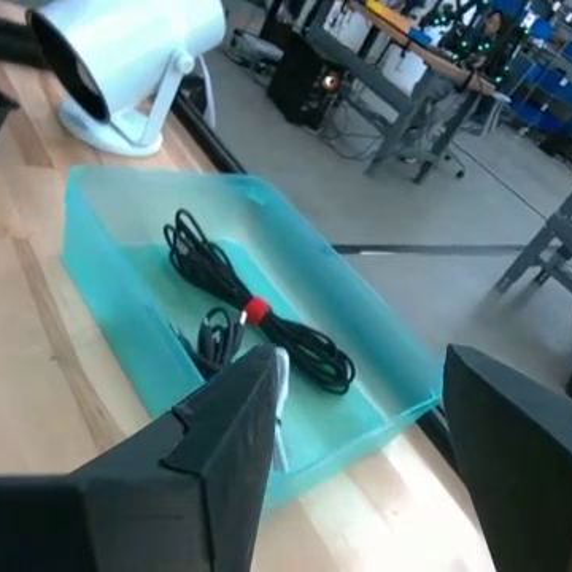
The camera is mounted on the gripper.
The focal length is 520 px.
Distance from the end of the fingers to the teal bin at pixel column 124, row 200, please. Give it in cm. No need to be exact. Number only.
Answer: 32
